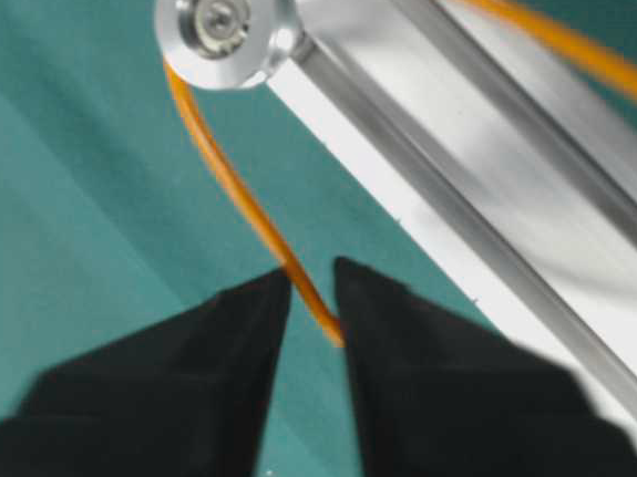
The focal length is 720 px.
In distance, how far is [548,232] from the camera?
191 millimetres

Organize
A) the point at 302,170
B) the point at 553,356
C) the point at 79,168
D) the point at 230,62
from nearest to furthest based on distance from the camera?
the point at 230,62, the point at 553,356, the point at 302,170, the point at 79,168

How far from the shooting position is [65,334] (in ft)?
0.980

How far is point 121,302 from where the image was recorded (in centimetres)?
28.4

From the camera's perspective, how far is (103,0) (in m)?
0.262

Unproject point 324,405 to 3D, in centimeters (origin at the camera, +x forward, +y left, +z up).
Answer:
(25.6, -0.2, -6.0)

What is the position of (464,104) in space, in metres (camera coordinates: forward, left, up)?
(0.194, -0.039, 0.036)

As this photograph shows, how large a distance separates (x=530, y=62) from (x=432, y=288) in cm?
7.9

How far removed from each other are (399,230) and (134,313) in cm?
11.5

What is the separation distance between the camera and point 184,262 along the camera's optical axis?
0.269 m

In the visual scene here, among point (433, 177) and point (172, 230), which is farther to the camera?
point (172, 230)

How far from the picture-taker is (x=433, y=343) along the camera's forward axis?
0.314ft

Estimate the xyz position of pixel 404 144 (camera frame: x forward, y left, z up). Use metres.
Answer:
(0.206, -0.025, 0.027)

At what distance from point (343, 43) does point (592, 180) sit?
0.254ft

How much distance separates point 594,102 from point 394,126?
0.173 ft

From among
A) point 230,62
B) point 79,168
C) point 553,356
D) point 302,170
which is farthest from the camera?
point 79,168

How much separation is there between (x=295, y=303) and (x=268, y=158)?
0.169 feet

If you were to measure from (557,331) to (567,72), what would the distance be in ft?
0.225

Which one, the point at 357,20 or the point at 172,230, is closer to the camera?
the point at 357,20

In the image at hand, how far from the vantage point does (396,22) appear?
0.649 feet

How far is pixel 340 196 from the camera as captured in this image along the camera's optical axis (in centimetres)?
24.0

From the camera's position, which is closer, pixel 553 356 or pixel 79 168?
pixel 553 356

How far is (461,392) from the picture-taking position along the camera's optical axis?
0.079 meters
